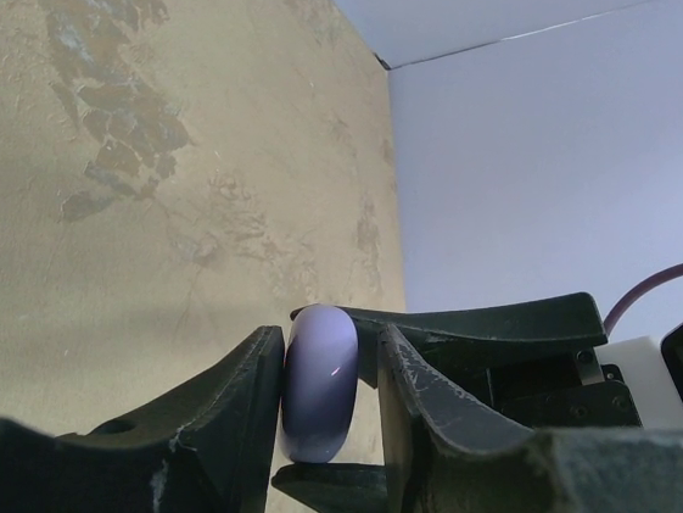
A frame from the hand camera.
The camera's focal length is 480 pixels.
What's the distance between point column 665, row 328 and point column 129, row 57 in cm? Leave out the unit.
Answer: 70.7
What's the distance between point column 292, row 380 and point column 507, row 29 in cm? Leave out the unit.
Answer: 78.2
What's the distance between point column 189, row 28 and point column 33, row 74 in cm? Leave out the unit.
Answer: 14.0
Where along the depth axis is point column 507, row 29, counting from the camera in cm? Leave out the unit.
Answer: 74.5
